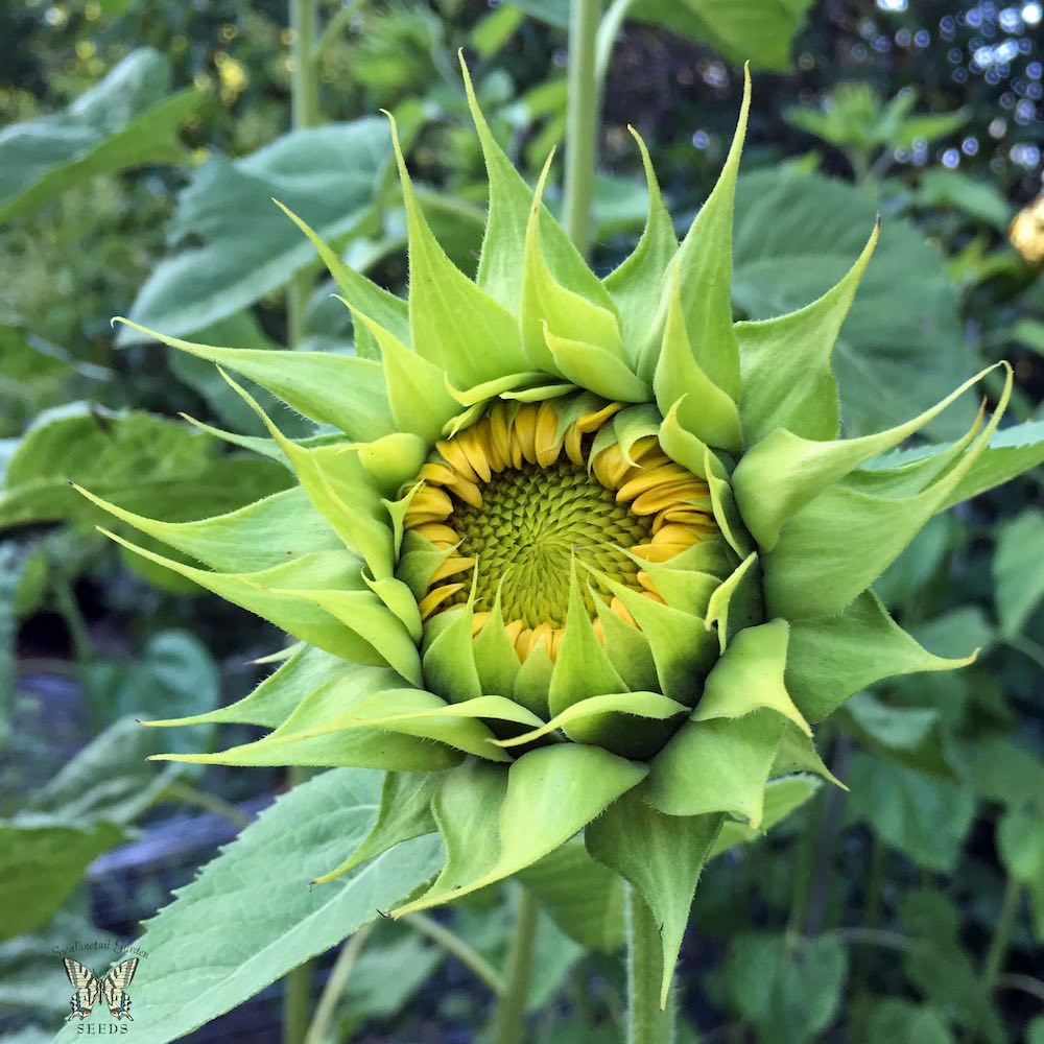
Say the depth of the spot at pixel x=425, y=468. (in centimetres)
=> 25.1 centimetres.
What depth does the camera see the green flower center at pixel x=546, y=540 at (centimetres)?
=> 24.5 centimetres.
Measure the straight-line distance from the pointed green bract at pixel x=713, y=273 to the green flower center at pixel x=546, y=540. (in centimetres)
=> 4.8 centimetres.
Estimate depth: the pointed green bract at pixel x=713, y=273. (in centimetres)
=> 22.8 centimetres.
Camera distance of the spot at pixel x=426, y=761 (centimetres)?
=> 23.2 centimetres.
